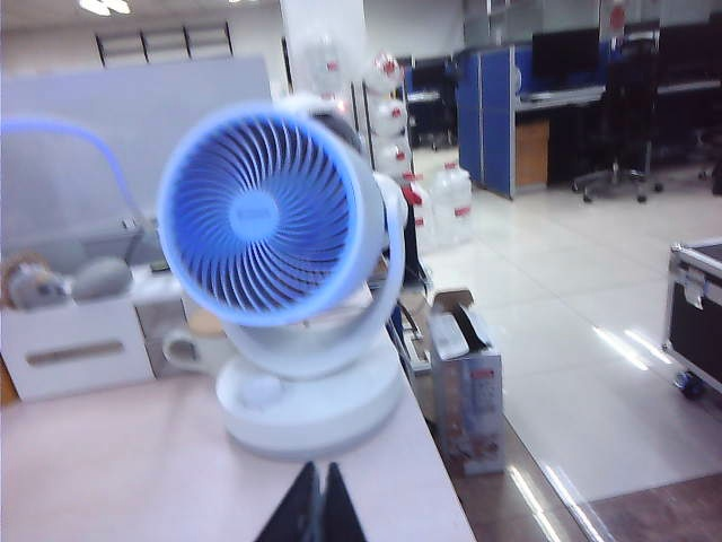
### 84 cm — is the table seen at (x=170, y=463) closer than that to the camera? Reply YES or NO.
YES

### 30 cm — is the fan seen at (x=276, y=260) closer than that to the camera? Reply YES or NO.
NO

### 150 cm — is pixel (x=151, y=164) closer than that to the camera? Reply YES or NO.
YES

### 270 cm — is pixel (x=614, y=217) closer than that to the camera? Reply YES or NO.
NO

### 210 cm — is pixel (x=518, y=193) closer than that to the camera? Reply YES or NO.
NO

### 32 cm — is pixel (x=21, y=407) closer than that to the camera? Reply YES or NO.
NO

